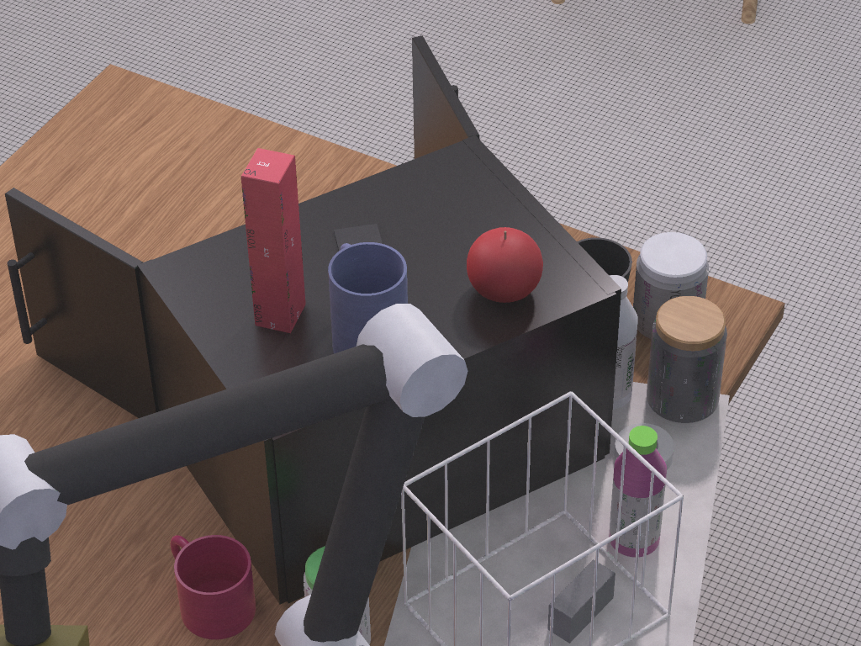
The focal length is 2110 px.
* **point-to-point distance point (455, 246)–the jar located at (686, 359) (cm):** 30
* **the mug located at (363, 288) depth value (cm):** 220
* **sensor-to-jar located at (686, 359) distance (cm):** 240
* **point (455, 246) distance from lens (cm):** 232
* **camera-nearest of point (352, 633) and point (419, 72):** point (352, 633)
